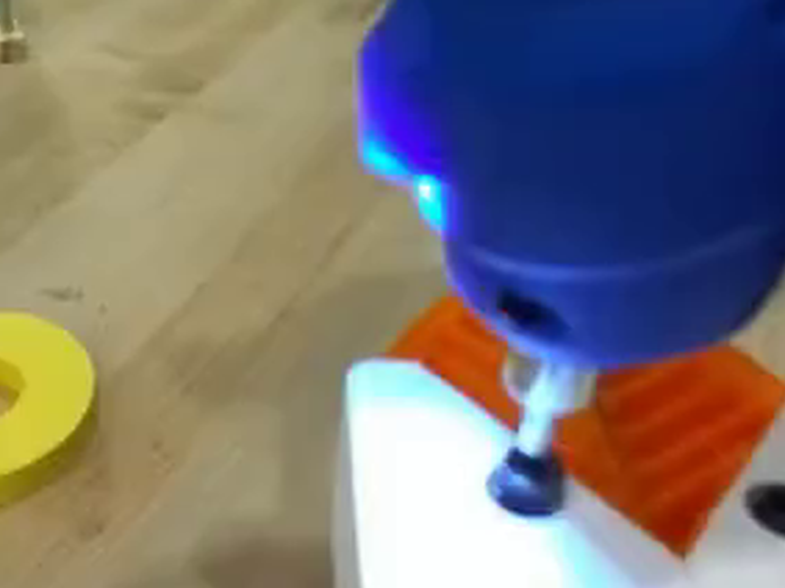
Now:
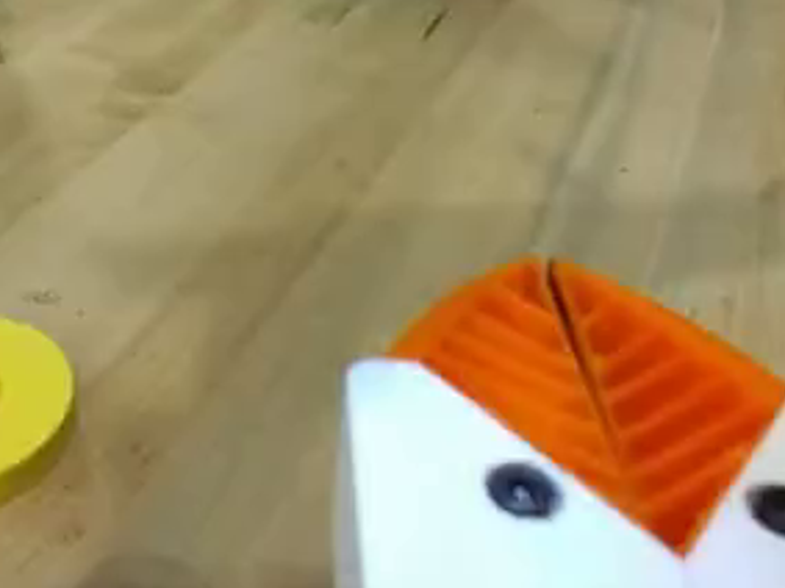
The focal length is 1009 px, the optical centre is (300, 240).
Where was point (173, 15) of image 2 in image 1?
[196, 14]
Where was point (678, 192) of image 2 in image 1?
hidden
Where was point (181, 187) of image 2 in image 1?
[203, 185]
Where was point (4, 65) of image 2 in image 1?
[27, 63]
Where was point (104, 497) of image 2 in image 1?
[123, 493]
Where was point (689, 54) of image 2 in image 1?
hidden
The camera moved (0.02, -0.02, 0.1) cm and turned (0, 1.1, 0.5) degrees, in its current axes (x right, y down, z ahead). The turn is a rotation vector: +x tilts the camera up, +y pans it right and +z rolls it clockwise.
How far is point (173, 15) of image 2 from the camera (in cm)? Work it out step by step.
Match in image 1: (196, 14)
Lens distortion: small
Without the rotation = (196, 14) rotated by (0, -1.1, -0.5) degrees = (174, 15)
Shift in x = 174 - 173 = 1 px, too small to triangulate
Depth by eye ≈ 68.0 cm
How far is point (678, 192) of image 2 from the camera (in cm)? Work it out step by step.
Match in image 1: hidden, so can't triangulate
Depth by eye ≈ 52.7 cm
